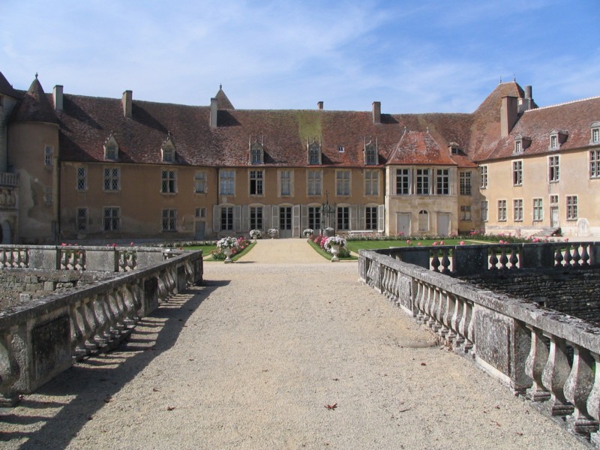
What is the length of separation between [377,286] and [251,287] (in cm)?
296

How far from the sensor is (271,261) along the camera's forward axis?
20.9 m

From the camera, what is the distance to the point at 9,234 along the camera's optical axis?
100ft

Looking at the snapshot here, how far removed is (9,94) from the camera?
31.8 metres

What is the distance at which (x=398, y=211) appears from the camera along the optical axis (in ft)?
120

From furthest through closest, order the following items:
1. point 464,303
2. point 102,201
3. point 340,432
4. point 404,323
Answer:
point 102,201 > point 404,323 > point 464,303 > point 340,432

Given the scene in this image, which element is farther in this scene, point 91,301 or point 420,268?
point 420,268

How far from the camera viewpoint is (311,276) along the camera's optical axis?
49.9 feet

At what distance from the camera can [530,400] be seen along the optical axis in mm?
4695

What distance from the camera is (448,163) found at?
36.4 m

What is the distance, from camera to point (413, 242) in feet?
99.5

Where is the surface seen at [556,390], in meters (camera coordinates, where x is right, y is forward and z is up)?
(2.02, 4.37, -1.30)

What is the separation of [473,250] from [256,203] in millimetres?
23542

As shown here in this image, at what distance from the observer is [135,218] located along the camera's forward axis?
35.6 m

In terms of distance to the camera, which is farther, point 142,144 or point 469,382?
point 142,144

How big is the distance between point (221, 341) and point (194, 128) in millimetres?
32417

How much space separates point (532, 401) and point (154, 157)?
33.6 meters

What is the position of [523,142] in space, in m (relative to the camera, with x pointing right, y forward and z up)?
(14.22, 35.31, 5.23)

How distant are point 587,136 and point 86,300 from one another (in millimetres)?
32376

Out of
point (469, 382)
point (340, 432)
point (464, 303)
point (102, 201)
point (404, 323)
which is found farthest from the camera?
point (102, 201)

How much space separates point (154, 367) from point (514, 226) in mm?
33472

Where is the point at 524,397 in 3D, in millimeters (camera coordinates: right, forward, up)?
(1946, 4801, -1498)

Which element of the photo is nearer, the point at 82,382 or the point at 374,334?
the point at 82,382
